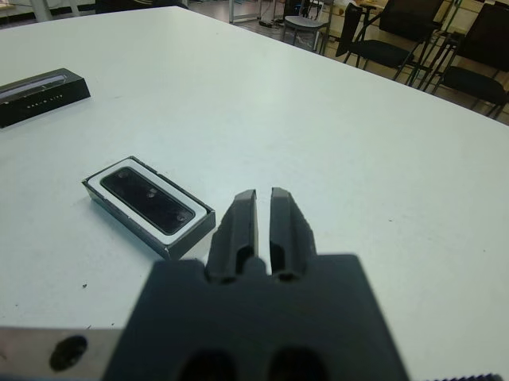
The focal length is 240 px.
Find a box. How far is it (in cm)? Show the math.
Location: (128, 226)
Edge pixels: (128, 228), (168, 179)
Apparent span = sqrt((168 - 128)^2 + (228 - 179)^2) = 63 px
Physical span: about 5.2 cm
Depth = focal length * physical span / apparent span = 240 * 5.2 / 63 = 19.8 cm
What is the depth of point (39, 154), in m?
0.244
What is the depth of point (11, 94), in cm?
27.0
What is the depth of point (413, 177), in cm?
29.8
